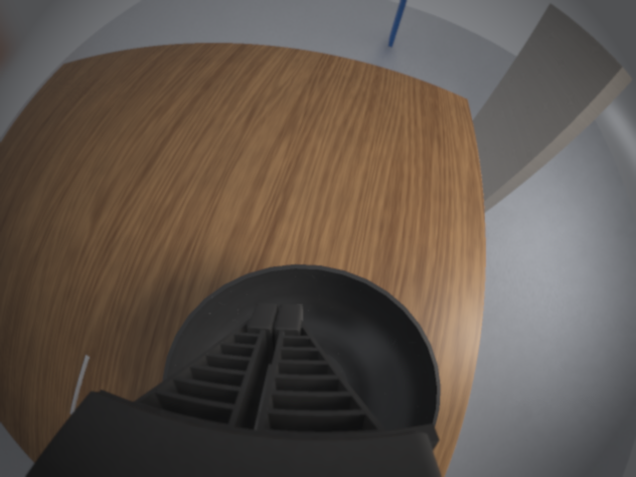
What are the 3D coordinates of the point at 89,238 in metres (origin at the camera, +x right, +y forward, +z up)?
(-0.254, 0.211, 0.001)

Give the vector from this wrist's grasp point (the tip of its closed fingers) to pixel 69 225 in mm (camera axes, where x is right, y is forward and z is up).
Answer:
(-286, 104, 53)

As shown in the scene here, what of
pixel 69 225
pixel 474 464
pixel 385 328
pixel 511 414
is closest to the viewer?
pixel 385 328

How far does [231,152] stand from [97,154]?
0.672ft

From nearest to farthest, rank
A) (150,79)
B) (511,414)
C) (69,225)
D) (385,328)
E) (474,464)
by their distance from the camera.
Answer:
(385,328), (69,225), (150,79), (474,464), (511,414)

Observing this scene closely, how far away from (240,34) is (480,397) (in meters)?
3.31

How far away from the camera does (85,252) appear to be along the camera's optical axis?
0.20 metres

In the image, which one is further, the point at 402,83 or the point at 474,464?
the point at 474,464

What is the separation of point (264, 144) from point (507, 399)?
5.380 ft

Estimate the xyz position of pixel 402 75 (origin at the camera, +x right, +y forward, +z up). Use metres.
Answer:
(0.136, 0.345, 0.262)

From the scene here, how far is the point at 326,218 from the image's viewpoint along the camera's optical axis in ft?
0.79

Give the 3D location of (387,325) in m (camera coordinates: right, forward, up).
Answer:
(0.051, 0.182, -0.065)

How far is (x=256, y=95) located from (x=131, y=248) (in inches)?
9.35

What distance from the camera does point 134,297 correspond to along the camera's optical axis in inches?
7.78

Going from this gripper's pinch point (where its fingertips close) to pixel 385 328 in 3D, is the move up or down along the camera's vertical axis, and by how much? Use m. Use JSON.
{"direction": "down", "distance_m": 0.031}

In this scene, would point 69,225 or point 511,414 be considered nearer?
point 69,225

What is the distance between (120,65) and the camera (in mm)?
328

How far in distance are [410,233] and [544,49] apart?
1.40 m

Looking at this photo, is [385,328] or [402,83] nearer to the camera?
[385,328]

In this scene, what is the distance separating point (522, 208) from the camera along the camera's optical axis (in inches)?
55.76

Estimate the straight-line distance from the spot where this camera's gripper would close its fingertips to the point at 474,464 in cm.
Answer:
161.9

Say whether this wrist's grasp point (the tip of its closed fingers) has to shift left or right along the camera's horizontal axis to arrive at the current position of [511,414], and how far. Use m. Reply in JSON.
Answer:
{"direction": "right", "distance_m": 1.104}

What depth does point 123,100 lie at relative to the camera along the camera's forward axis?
28.8 centimetres

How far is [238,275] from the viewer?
21.6 cm

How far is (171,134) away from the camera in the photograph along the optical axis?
0.871 ft

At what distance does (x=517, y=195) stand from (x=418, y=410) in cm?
191.4

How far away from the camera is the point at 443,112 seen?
1.049ft
